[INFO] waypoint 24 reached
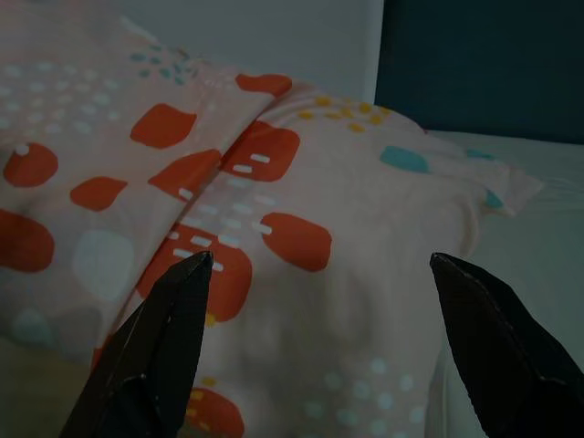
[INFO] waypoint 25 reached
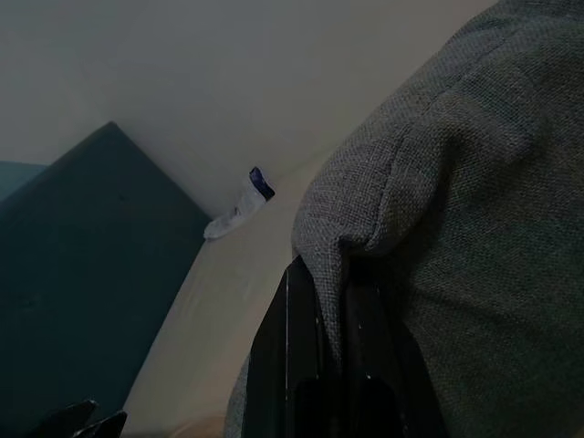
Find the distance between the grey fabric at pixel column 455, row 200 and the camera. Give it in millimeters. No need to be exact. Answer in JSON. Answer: {"estimate_mm": 94}
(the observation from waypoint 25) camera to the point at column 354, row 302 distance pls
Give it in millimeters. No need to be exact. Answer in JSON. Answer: {"estimate_mm": 78}
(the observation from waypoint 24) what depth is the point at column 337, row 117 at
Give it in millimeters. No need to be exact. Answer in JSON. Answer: {"estimate_mm": 352}
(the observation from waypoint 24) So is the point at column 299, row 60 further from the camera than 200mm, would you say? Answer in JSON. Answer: {"estimate": true}
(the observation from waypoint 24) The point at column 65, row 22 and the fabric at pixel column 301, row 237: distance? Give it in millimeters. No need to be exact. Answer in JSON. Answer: {"estimate_mm": 359}
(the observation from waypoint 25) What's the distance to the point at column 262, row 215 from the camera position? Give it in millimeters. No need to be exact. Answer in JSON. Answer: {"estimate_mm": 1103}
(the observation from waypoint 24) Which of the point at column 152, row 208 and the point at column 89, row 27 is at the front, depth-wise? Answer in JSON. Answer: {"estimate": "point at column 152, row 208"}
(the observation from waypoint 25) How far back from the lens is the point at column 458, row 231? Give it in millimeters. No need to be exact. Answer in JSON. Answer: {"estimate_mm": 95}
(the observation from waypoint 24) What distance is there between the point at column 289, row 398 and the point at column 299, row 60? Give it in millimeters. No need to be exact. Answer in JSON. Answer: {"estimate_mm": 382}
